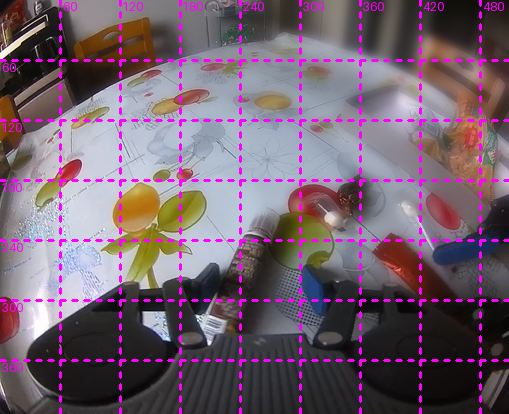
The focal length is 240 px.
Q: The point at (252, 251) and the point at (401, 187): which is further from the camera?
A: The point at (401, 187).
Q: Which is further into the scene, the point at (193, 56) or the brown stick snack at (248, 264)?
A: The point at (193, 56).
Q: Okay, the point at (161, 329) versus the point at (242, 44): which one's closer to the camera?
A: The point at (161, 329).
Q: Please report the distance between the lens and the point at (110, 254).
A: 178 millimetres.
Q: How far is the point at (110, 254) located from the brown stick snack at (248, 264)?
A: 128 millimetres.
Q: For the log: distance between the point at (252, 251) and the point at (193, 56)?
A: 589 millimetres.
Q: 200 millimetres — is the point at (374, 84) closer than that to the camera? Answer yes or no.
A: No.
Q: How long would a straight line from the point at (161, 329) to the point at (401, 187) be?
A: 264 millimetres.
